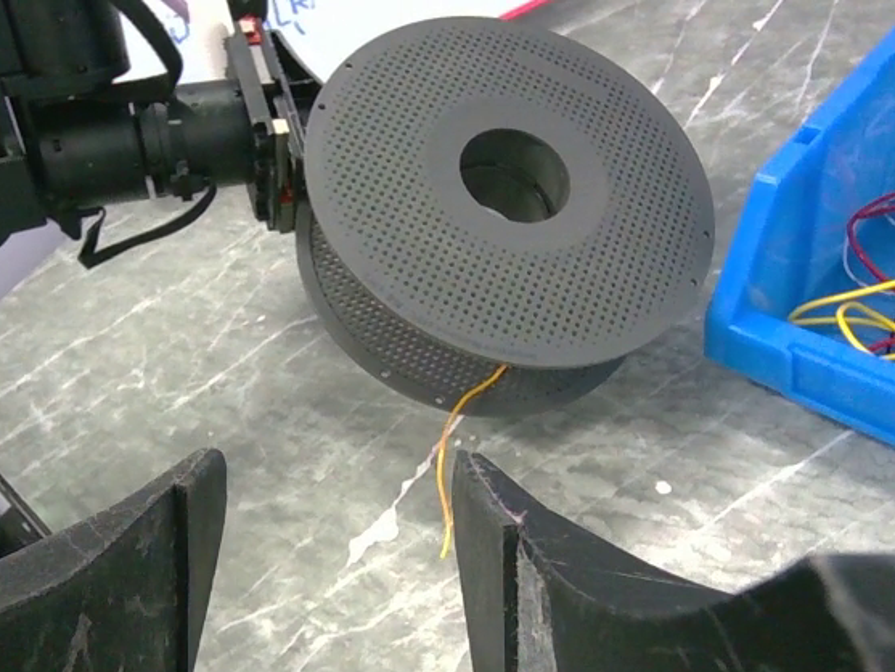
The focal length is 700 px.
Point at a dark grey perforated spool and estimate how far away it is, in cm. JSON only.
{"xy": [478, 116], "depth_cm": 33.3}
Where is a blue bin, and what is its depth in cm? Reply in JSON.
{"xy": [831, 169], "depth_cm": 31.6}
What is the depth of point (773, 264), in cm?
32.0
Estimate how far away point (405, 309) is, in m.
0.29
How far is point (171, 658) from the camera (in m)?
0.11
